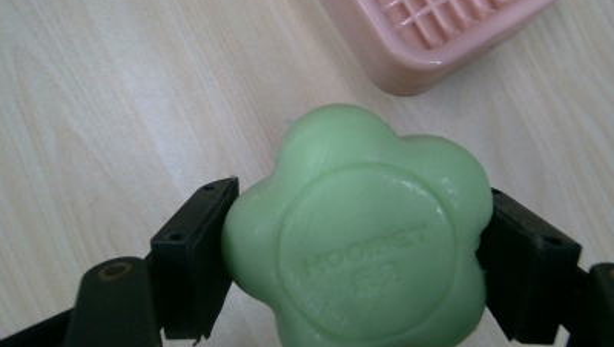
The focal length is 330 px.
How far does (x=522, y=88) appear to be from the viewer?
0.155 meters

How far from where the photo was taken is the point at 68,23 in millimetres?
160

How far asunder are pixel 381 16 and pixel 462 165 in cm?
7.7

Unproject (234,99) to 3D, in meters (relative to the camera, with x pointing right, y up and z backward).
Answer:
(-0.034, 0.035, -0.158)

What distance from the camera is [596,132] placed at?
0.505 ft

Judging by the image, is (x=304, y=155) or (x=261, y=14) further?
(x=261, y=14)

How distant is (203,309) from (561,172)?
6.58 inches

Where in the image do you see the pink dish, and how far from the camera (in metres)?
[439, 33], 0.139 metres

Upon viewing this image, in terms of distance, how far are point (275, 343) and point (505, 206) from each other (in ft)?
0.405

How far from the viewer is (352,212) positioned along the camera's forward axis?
2.63 inches

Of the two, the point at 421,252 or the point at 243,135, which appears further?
the point at 243,135

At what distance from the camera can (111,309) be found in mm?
55

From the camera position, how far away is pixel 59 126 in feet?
0.523

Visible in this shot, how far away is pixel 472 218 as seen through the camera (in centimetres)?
7.2

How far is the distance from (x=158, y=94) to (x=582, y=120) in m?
0.200

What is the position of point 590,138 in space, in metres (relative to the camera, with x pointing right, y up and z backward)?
(0.134, 0.016, -0.154)

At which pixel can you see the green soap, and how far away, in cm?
[356, 240], 6.7 cm

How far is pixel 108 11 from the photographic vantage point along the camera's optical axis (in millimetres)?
160
